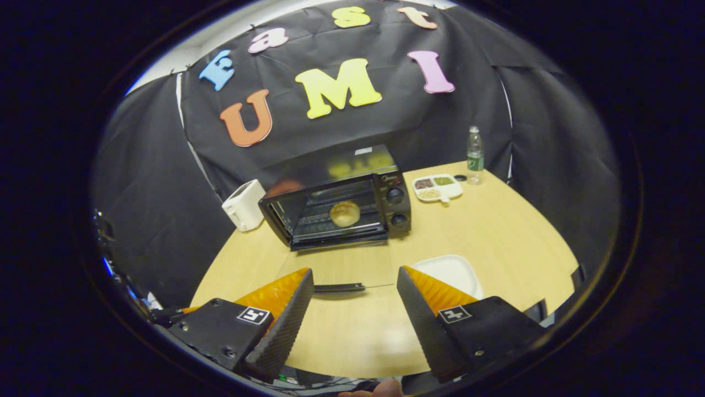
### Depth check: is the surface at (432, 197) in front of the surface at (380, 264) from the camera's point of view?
no

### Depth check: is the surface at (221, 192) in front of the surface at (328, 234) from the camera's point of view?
no

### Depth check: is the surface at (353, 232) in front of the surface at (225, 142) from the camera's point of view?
yes

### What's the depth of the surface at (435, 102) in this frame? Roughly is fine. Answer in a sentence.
From where the picture was taken, the surface at (435, 102) is about 619 millimetres away.

